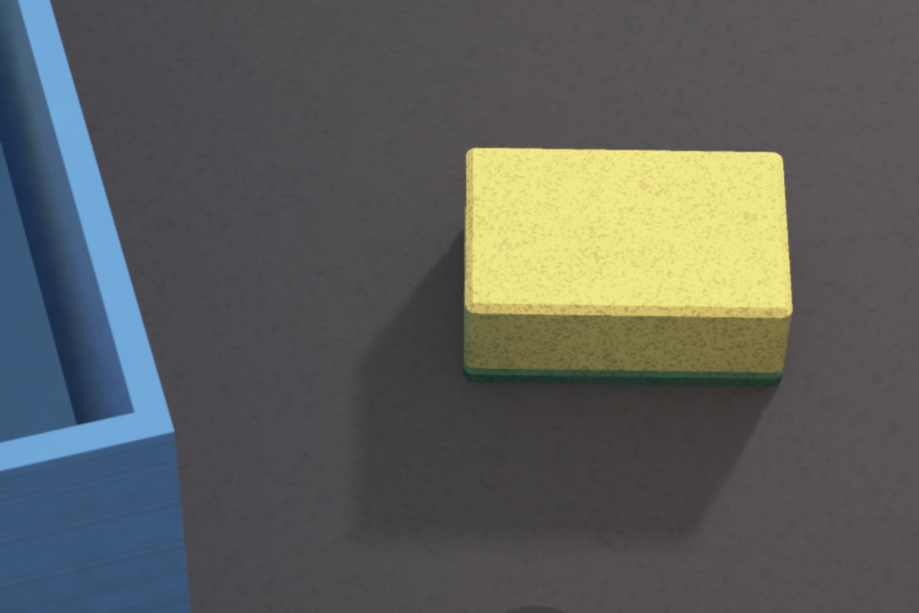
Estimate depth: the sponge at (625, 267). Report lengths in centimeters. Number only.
94.0
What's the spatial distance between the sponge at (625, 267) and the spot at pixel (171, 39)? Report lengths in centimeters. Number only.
17.7
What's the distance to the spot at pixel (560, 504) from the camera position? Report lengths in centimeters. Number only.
93.6
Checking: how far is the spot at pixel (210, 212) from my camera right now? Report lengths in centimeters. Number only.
99.5
